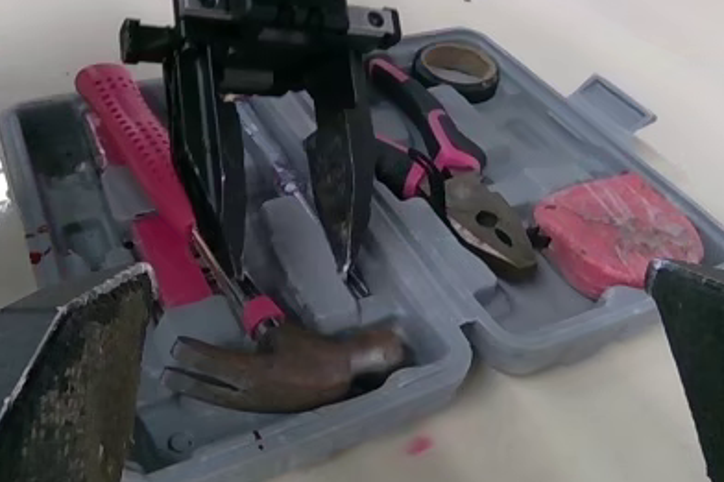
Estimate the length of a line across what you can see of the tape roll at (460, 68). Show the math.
Physical span ≈ 4.3 cm
Edges: (415, 52), (497, 81)
Span in pixels = √((497 − 415)² + (81 − 52)²) = 87 px
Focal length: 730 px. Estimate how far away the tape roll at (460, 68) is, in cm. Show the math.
Distance = focal length × physical span ÷ span in pixels = 730 × 4.3 ÷ 87 = 36.1 cm
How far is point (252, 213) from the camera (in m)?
0.276
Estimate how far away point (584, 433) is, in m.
0.226
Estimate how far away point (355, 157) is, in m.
0.250
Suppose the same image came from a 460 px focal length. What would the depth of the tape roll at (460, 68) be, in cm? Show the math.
Distance = focal length × physical span ÷ span in pixels = 460 × 4.3 ÷ 87 = 22.7 cm
